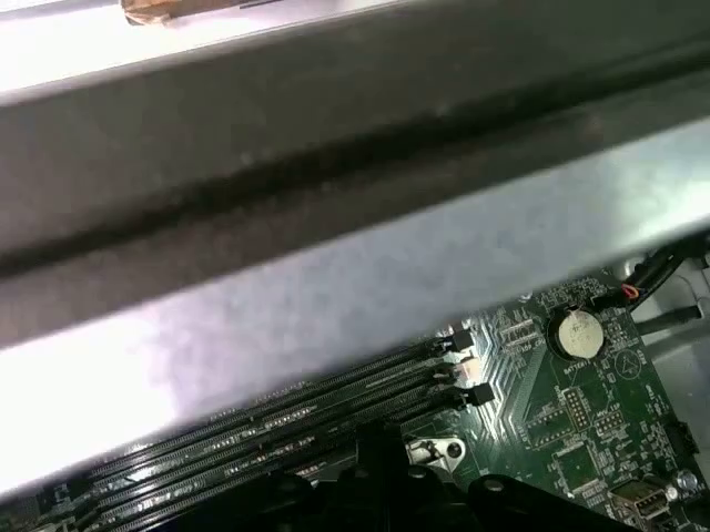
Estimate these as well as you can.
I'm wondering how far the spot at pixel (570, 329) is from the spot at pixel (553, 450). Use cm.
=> About 4.9 centimeters.
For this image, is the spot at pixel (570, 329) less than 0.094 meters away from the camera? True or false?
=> False.
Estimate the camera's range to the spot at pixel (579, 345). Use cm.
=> About 17.7 centimeters.
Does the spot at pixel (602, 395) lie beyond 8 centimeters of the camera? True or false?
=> True.
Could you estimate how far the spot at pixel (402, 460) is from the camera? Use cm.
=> About 12.2 centimeters.
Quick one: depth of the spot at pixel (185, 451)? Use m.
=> About 0.155 meters.
